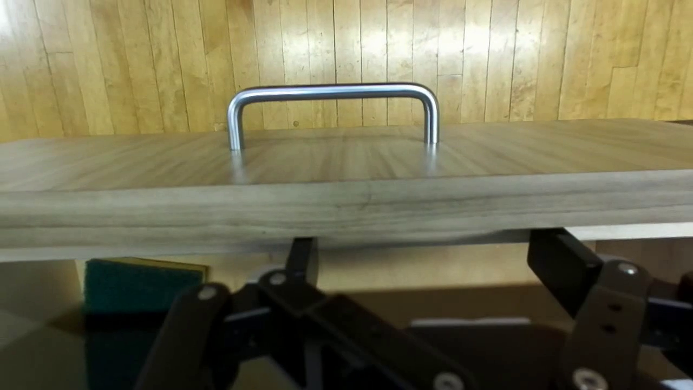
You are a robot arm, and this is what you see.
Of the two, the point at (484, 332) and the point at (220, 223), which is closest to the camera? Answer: The point at (484, 332).
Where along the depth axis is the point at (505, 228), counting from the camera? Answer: Roughly 14.4 cm.
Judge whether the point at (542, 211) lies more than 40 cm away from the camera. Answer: No.
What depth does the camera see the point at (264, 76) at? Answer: Roughly 85.3 cm.
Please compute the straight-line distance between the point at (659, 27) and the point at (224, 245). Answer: Roughly 108.4 cm.
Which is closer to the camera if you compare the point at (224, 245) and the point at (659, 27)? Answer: The point at (224, 245).
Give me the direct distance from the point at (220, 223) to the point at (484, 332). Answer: Roughly 9.4 cm.
